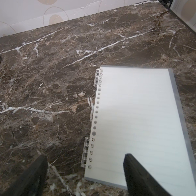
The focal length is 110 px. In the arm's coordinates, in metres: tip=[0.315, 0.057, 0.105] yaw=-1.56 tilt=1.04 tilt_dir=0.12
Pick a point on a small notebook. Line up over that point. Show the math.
Small notebook: pixel (137, 118)
Where the gripper would land: (95, 165)
Offset right in the image ≈ 0.077 m
Offset up in the image ≈ 0.067 m
Image right, in the arm's axes = (cos(yaw), sin(yaw)) = (cos(-1.56), sin(-1.56)) = (0.011, -1.000)
Image up, in the arm's axes = (-sin(yaw), cos(yaw)) = (1.000, 0.011)
Move = offset right × image right + offset up × image up = 0.077 × (0.011, -1.000) + 0.067 × (1.000, 0.011) = (0.068, -0.076) m
Goal = tip + move = (0.315, 0.057) + (0.068, -0.076) = (0.383, -0.019) m
Distance to move = √(0.068² + (-0.076)²) = 0.102 m
Already lined up (within 0.02 m)? 0.102 ≥ 0.02, so no
